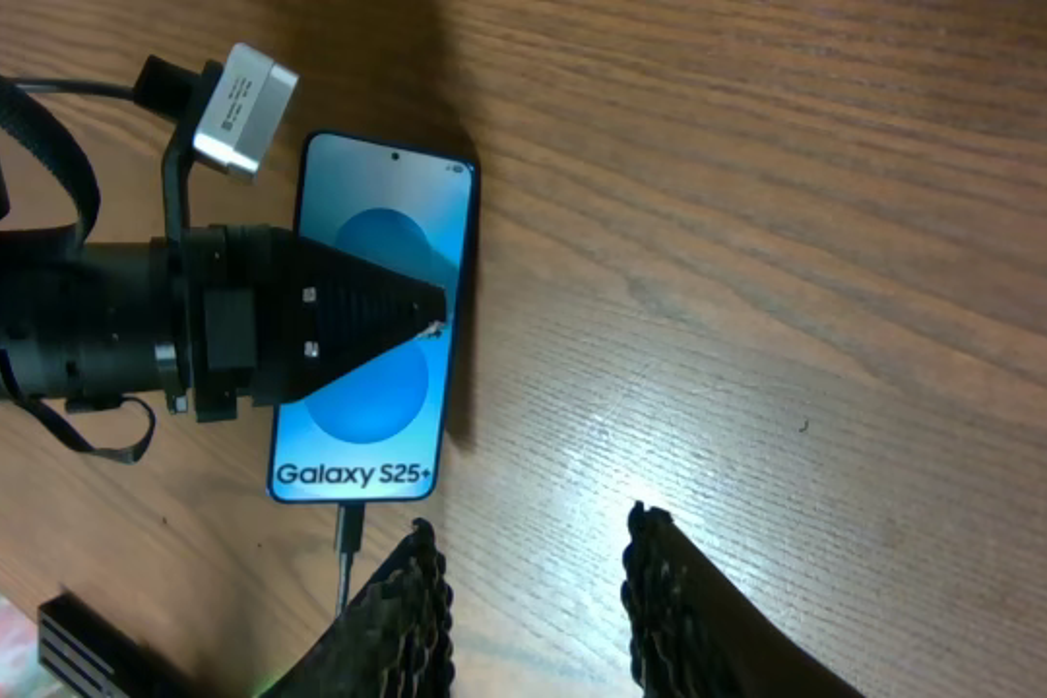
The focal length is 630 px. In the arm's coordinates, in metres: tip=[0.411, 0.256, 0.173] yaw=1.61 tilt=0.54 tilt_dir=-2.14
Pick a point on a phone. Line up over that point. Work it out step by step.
Phone: pixel (386, 194)
Going straight down, the gripper lands at: (713, 383)
Offset right in the image: about -0.130 m
Offset up in the image: about 0.076 m
Image right, in the arm's axes = (cos(yaw), sin(yaw)) = (cos(1.61), sin(1.61)) = (-0.039, 0.999)
Image up, in the arm's axes = (-sin(yaw), cos(yaw)) = (-0.999, -0.039)
Move = offset right * image right + offset up * image up = -0.130 * (-0.039, 0.999) + 0.076 * (-0.999, -0.039) = (-0.071, -0.133) m
Target = tip + move = (0.411, 0.256) + (-0.071, -0.133) = (0.340, 0.123) m
Distance to move = sqrt((-0.071)^2 + (-0.133)^2) = 0.151 m
Lined up before moving (within 0.02 m)? 0.151 >= 0.02, so no
